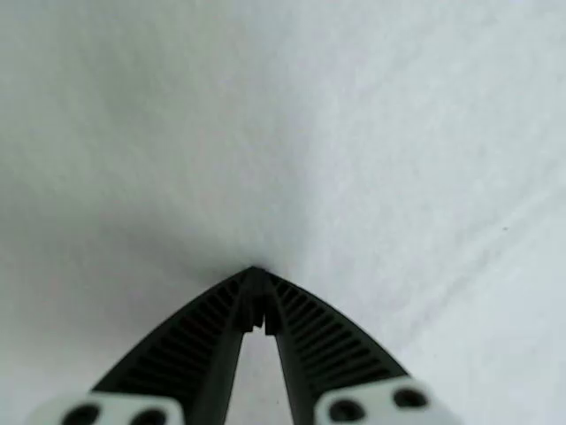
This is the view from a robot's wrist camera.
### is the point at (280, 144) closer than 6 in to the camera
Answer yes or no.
yes

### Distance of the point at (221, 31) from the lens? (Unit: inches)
4.3 in

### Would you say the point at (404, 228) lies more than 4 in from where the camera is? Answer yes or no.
yes

